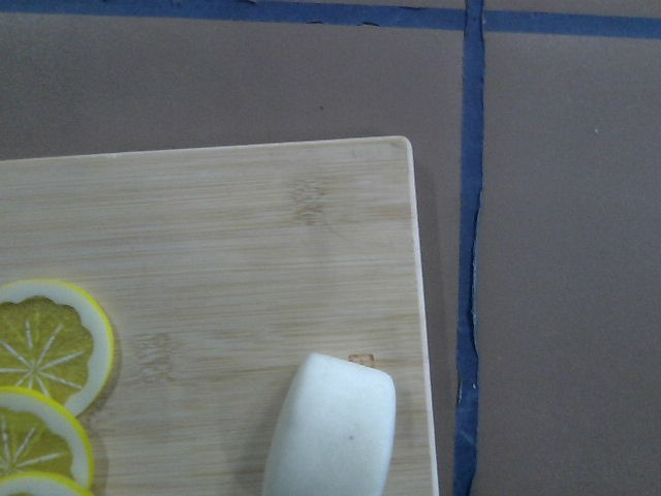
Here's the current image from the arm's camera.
Q1. Estimate depth: the spot at (462, 416). Roughly is fine.
A1. 8 inches

Q2. Estimate the camera's range to the bun near (333, 429). Roughly is fine.
A2. 6 inches

Q3. Given 20 inches, is the spot at (570, 478) nearer the camera than that? Reply YES or NO.
A3. YES

Q4. how far between the spot at (580, 323) and the bun near (333, 429)
Roughly is fine.
A4. 5 inches

Q5. how far away is the spot at (457, 19) from the camera in this shot
Roughly is fine.
A5. 8 inches

